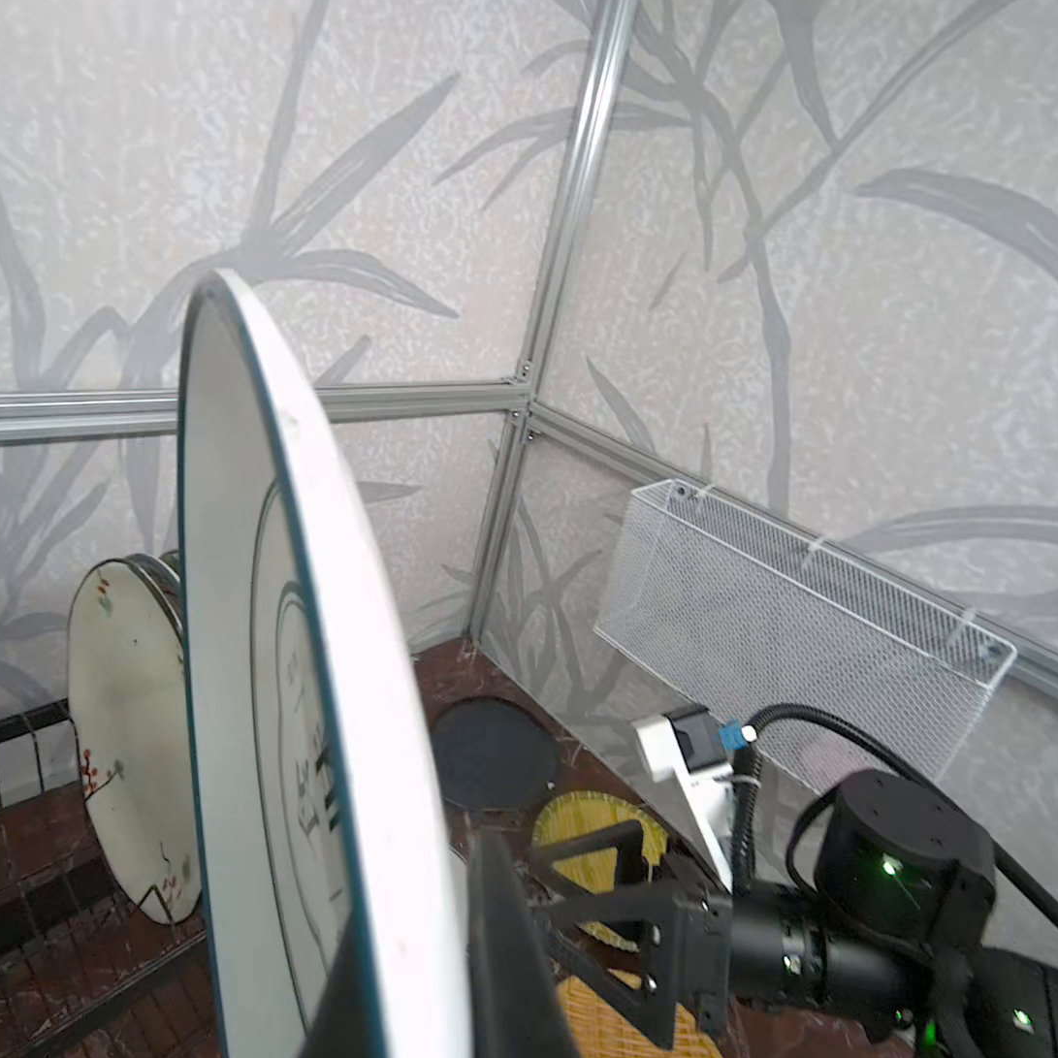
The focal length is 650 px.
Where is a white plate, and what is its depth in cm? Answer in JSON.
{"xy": [128, 709], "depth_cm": 42.1}
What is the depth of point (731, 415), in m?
0.749
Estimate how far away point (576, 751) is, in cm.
88.2
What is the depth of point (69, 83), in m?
0.496
